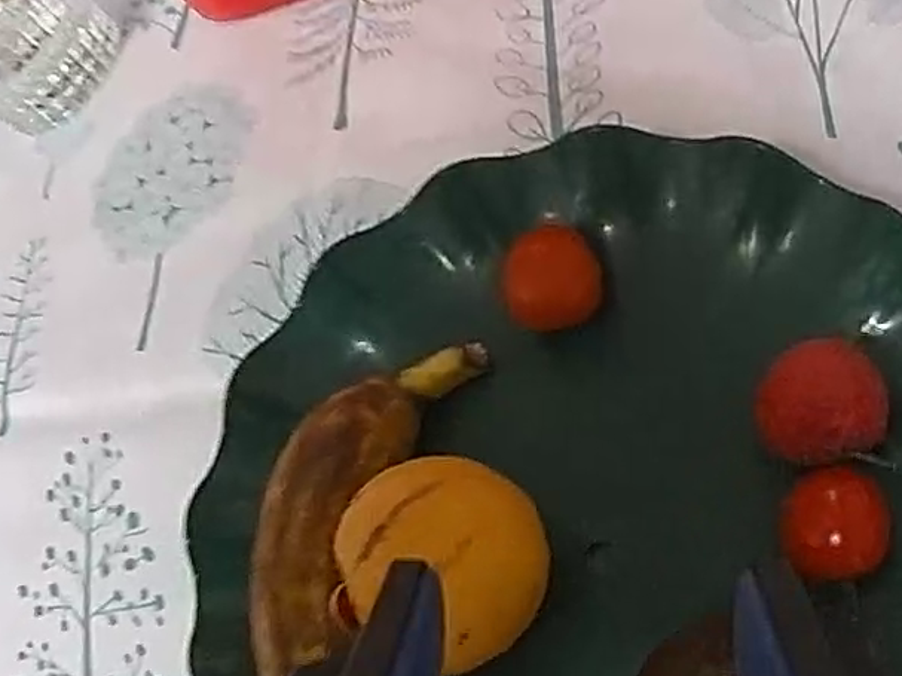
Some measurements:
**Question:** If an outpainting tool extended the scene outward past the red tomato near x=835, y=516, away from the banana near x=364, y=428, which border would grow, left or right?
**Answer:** Right

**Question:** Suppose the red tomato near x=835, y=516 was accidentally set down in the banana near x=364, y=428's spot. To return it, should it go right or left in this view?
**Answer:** Right

